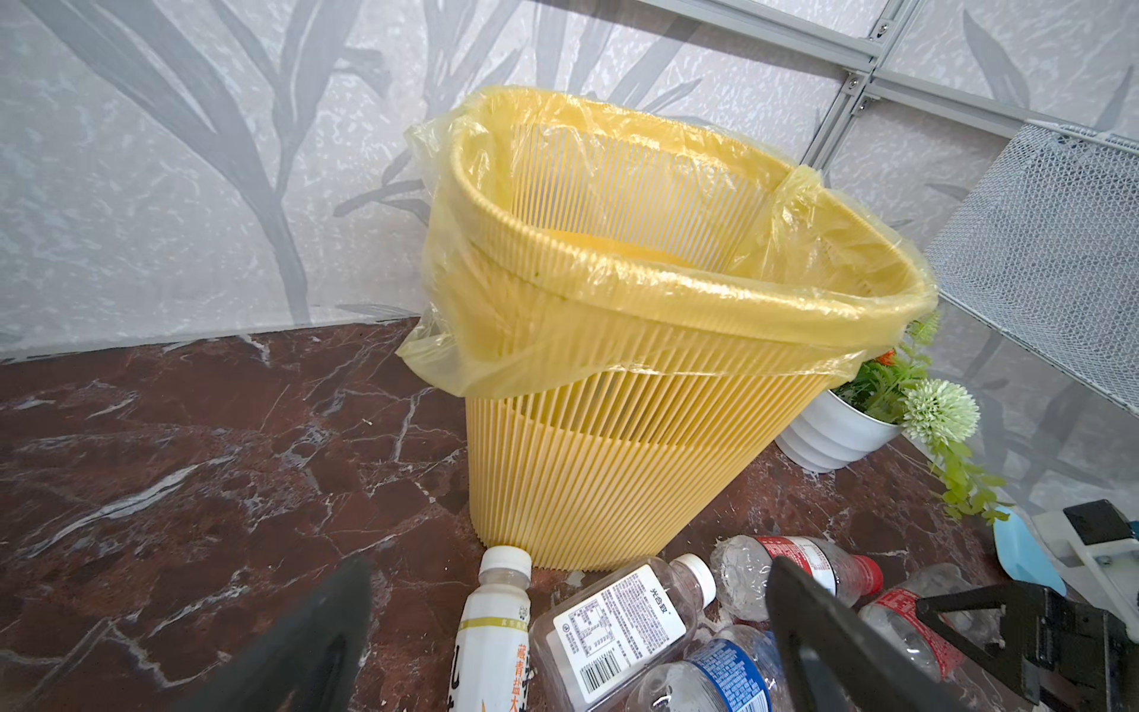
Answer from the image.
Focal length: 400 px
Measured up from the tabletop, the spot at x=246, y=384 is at 0.0 centimetres.
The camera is 36.6 centimetres above the tabletop.
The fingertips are 26.8 centimetres off the tabletop.
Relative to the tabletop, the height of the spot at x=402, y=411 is 0.0 centimetres.
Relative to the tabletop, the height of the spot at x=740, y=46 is 35.1 centimetres.
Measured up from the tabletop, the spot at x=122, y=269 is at 6.5 centimetres.
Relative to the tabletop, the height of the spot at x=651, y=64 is 31.3 centimetres.
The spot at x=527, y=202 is 22.5 centimetres above the tabletop.
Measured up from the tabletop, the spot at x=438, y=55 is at 28.3 centimetres.
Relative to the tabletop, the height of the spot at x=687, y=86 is 29.8 centimetres.
